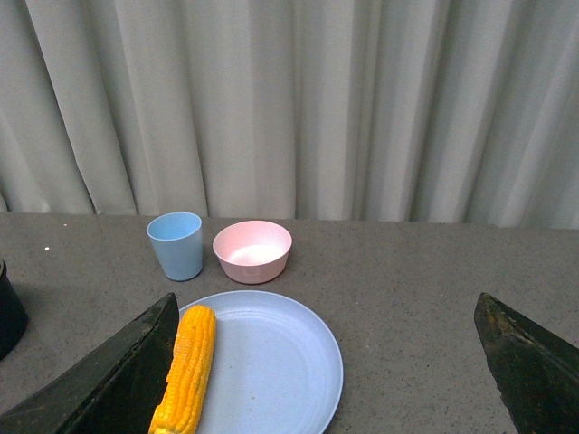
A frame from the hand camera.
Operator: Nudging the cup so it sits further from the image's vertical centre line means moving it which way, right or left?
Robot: Left.
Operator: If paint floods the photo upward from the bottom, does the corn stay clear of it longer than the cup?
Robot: No.
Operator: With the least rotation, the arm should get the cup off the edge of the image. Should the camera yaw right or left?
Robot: Right.
